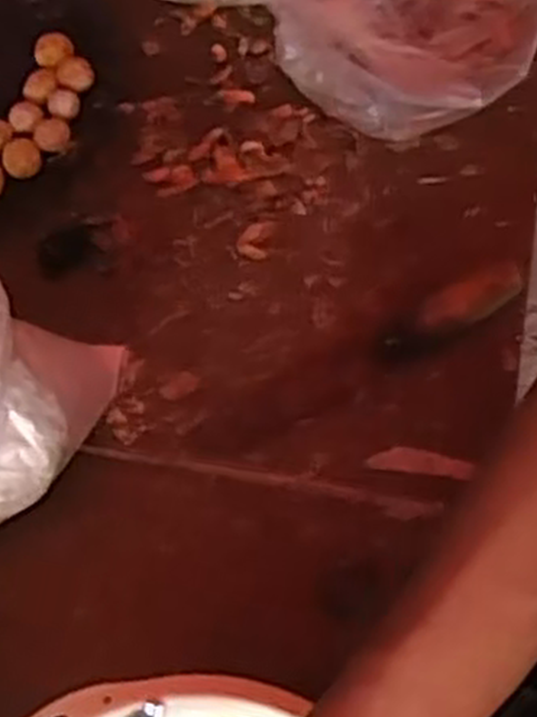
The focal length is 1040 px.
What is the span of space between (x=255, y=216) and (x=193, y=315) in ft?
0.273

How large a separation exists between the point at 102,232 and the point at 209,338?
10.3cm

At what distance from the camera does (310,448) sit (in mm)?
661

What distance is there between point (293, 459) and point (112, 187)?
0.229 m

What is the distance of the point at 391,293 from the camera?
0.681m

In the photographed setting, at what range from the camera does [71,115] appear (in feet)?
2.392

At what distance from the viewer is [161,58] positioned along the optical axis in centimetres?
77.4

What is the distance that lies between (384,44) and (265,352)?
236 mm

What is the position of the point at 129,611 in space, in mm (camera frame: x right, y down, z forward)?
(-85, 154, 665)

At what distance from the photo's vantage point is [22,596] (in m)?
0.665

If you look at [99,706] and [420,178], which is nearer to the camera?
[99,706]

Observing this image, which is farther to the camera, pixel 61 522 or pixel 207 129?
pixel 207 129

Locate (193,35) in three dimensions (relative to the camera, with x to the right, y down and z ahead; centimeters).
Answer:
(-5.8, -24.7, 77.7)

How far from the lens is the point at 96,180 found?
72.4cm

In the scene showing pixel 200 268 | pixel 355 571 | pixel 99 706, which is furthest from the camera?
pixel 200 268

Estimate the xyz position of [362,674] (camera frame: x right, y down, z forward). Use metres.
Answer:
(0.032, 0.103, 0.354)

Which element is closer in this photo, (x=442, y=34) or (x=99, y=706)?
(x=99, y=706)

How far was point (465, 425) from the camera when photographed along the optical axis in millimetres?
661

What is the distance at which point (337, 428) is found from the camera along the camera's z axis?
0.664 m

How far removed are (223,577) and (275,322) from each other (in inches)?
6.53

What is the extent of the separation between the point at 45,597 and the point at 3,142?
0.305 meters

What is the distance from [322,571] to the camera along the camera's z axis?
2.120 feet

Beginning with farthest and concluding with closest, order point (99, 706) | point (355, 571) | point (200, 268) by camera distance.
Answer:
point (200, 268) > point (355, 571) > point (99, 706)
